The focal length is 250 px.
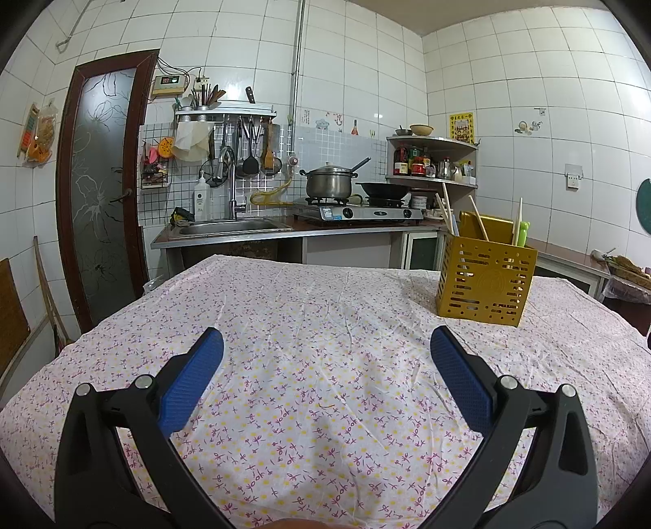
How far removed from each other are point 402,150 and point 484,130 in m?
0.734

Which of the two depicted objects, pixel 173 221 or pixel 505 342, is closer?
pixel 505 342

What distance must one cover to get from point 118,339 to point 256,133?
4.475ft

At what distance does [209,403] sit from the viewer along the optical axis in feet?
0.582

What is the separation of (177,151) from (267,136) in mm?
541

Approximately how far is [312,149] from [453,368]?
1.661m

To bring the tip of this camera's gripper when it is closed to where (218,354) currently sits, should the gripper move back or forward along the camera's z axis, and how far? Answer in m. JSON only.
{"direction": "back", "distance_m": 0.030}

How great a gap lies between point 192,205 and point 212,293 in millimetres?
1124

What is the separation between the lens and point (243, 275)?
486 millimetres

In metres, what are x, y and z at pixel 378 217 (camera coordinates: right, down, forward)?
(0.278, -0.227, 1.281)

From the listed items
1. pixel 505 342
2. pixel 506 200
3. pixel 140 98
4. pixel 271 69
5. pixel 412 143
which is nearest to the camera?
pixel 505 342

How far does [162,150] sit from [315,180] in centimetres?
87.6

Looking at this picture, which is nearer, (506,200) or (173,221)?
(173,221)

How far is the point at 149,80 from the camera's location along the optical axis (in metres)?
0.891

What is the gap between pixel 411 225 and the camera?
4.532ft

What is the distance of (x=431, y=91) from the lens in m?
1.848

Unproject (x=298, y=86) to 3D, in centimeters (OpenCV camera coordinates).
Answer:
(-17.6, -114.7, 136.9)

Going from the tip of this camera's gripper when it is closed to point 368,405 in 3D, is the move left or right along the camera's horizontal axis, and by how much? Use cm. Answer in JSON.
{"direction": "right", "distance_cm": 3.9}

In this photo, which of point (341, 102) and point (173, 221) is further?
point (341, 102)

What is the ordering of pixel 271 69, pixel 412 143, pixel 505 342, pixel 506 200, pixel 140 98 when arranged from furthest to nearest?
pixel 412 143, pixel 506 200, pixel 271 69, pixel 140 98, pixel 505 342

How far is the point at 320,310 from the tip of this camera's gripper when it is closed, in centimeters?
23.9

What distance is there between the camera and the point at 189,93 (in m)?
1.030

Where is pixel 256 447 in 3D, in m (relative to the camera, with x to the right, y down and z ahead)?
(-0.051, 0.139, 0.144)

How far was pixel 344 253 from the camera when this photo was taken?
1223 mm

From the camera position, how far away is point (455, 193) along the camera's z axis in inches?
73.55

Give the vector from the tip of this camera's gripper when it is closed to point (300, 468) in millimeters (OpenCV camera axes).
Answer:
(-17, 110, -1)

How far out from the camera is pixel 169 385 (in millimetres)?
63
